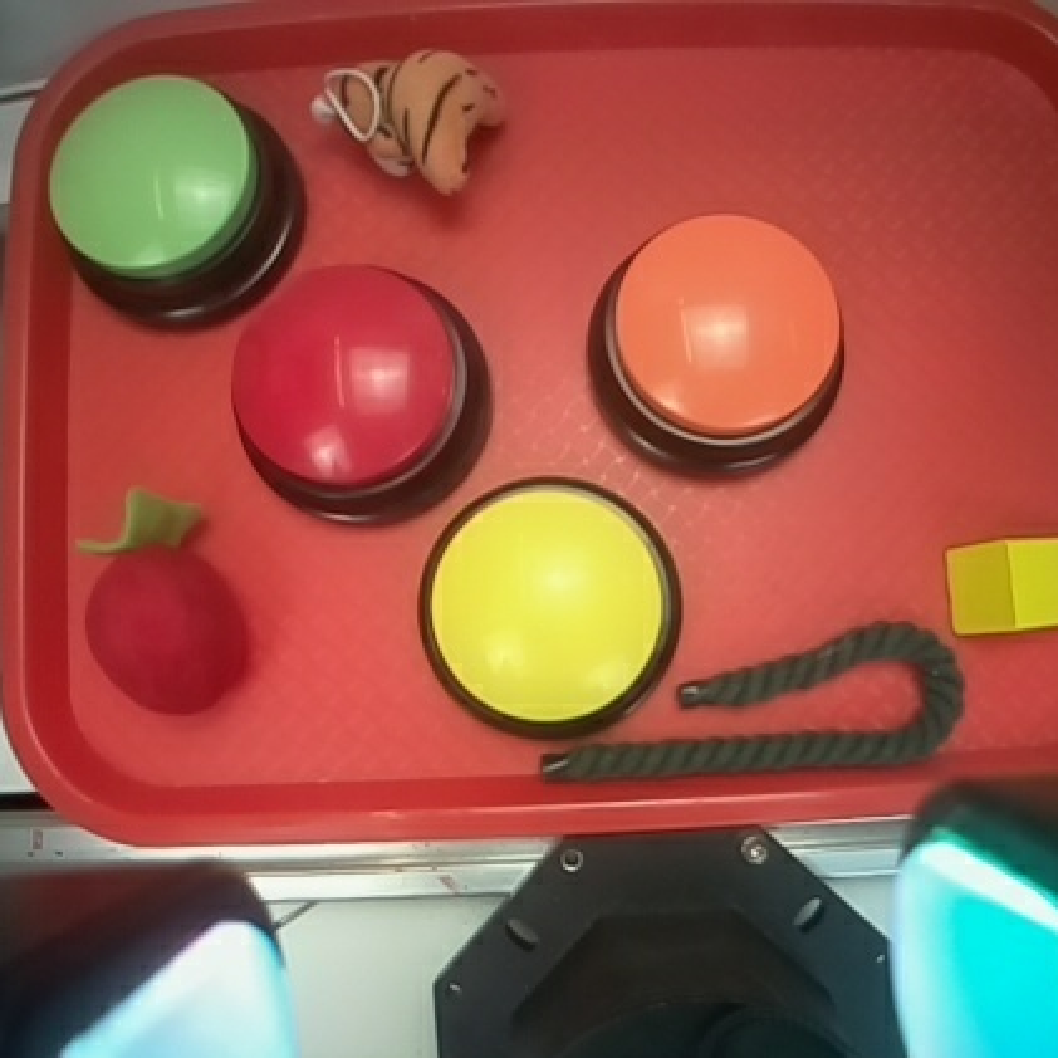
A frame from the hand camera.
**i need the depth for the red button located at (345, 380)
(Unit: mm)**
approx. 260 millimetres

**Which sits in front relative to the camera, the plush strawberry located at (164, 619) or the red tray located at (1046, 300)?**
the plush strawberry

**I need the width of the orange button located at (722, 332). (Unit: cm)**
approx. 7.6 centimetres

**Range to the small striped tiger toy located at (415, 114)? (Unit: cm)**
approx. 26.6 centimetres

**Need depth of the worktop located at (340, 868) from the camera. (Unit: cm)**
approx. 29.0 centimetres

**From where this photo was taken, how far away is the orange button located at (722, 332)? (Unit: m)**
approx. 0.263 metres

